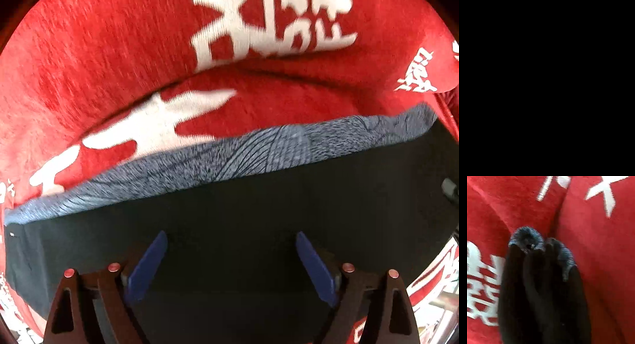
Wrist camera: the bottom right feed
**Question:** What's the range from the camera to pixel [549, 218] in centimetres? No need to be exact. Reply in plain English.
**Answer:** The camera sees pixel [549, 218] at a depth of 25 centimetres.

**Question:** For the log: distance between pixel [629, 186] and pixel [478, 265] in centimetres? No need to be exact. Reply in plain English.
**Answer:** Pixel [629, 186] and pixel [478, 265] are 26 centimetres apart.

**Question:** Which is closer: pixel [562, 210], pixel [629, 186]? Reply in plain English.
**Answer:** Weighing pixel [562, 210] against pixel [629, 186] for camera distance, the nearer is pixel [629, 186].

